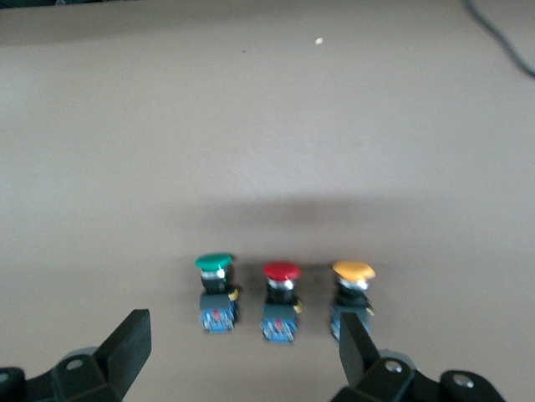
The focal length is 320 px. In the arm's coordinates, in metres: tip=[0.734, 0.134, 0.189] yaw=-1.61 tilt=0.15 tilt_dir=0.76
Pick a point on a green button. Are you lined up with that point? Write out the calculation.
Green button: at (209, 263)
Going straight down, the gripper lands at: (277, 254)
Offset right in the picture ≈ -0.070 m
Offset up in the picture ≈ -0.006 m
Picture right, in the arm's axes = (cos(yaw), sin(yaw)) = (cos(-1.61), sin(-1.61)) = (-0.039, -0.999)
Picture up, in the arm's axes = (-sin(yaw), cos(yaw)) = (0.999, -0.039)
Move = offset right × picture right + offset up × picture up = -0.070 × (-0.039, -0.999) + (-0.006) × (0.999, -0.039) = (-0.003, 0.070) m
Target = tip + move = (0.734, 0.134) + (-0.003, 0.070) = (0.731, 0.204) m
Length of the move = √((-0.003)² + 0.070²) = 0.070 m
Lined up (within 0.02 m)? 0.070 ≥ 0.02, so no
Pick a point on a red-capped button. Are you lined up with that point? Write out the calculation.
Red-capped button: at (279, 271)
Going straight down, the gripper lands at: (277, 254)
Offset right in the picture ≈ 0.004 m
Offset up in the picture ≈ -0.014 m
Picture right, in the arm's axes = (cos(yaw), sin(yaw)) = (cos(-1.61), sin(-1.61)) = (-0.039, -0.999)
Picture up, in the arm's axes = (-sin(yaw), cos(yaw)) = (0.999, -0.039)
Move = offset right × picture right + offset up × picture up = 0.004 × (-0.039, -0.999) + (-0.014) × (0.999, -0.039) = (-0.014, -0.003) m
Target = tip + move = (0.734, 0.134) + (-0.014, -0.003) = (0.720, 0.131) m
Length of the move = √((-0.014)² + (-0.003)²) = 0.014 m
Lined up (within 0.02 m)? 0.014 < 0.02, so yes
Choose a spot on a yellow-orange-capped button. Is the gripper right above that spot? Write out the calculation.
Yellow-orange-capped button: at (352, 271)
Going straight down, the gripper lands at: (277, 254)
Offset right in the picture ≈ 0.078 m
Offset up in the picture ≈ -0.014 m
Picture right, in the arm's axes = (cos(yaw), sin(yaw)) = (cos(-1.61), sin(-1.61)) = (-0.039, -0.999)
Picture up, in the arm's axes = (-sin(yaw), cos(yaw)) = (0.999, -0.039)
Move = offset right × picture right + offset up × picture up = 0.078 × (-0.039, -0.999) + (-0.014) × (0.999, -0.039) = (-0.017, -0.077) m
Target = tip + move = (0.734, 0.134) + (-0.017, -0.077) = (0.717, 0.057) m
Length of the move = √((-0.017)² + (-0.077)²) = 0.079 m
Lined up (within 0.02 m)? 0.079 ≥ 0.02, so no
